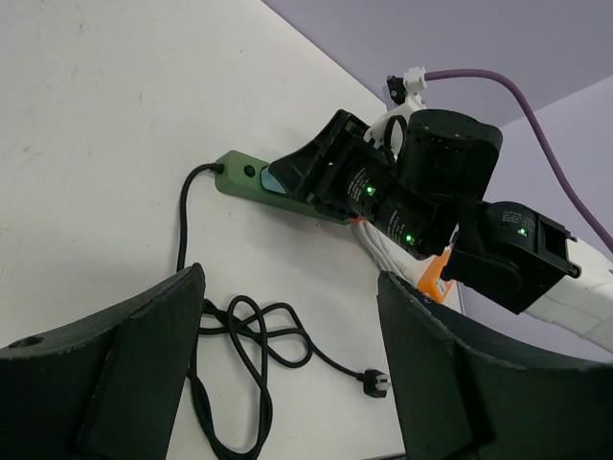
1. To place the plug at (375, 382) at the green power strip, which direction across the image would it travel, left or right?
Left
2. To bring the green power strip over to the plug, does the robot need to move it down or up in the image?
Down
